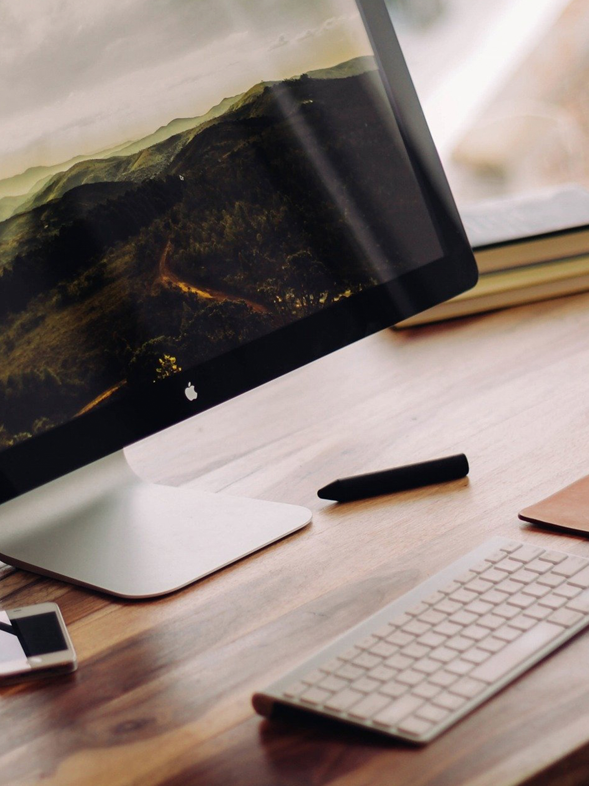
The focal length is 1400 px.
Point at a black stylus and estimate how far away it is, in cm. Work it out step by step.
Location: (396, 479)
Edges: (317, 495), (466, 463)
Span in the image = √((466 − 317)² + (495 − 463)²) = 152 px
Actual span ≈ 14.3 cm
Depth = focal length × actual span ÷ span in the image = 1400 × 14.3 ÷ 152 = 131.7 cm
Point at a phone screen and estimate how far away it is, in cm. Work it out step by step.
Location: (39, 633)
Edges: (11, 624), (66, 644)
Span in the image = √((66 − 11)² + (644 − 624)²) = 59 px
Actual span ≈ 4.8 cm
Depth = focal length × actual span ÷ span in the image = 1400 × 4.8 ÷ 59 = 113.9 cm
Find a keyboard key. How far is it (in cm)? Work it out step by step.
Location: (516, 652)
Edges: (476, 679), (556, 625)
Span in the image = √((556 − 476)² + (679 − 625)²) = 97 px
Actual span ≈ 6.8 cm
Depth = focal length × actual span ÷ span in the image = 1400 × 6.8 ÷ 97 = 98.1 cm
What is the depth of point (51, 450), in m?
1.173
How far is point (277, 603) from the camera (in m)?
1.137
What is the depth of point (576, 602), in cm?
102.3
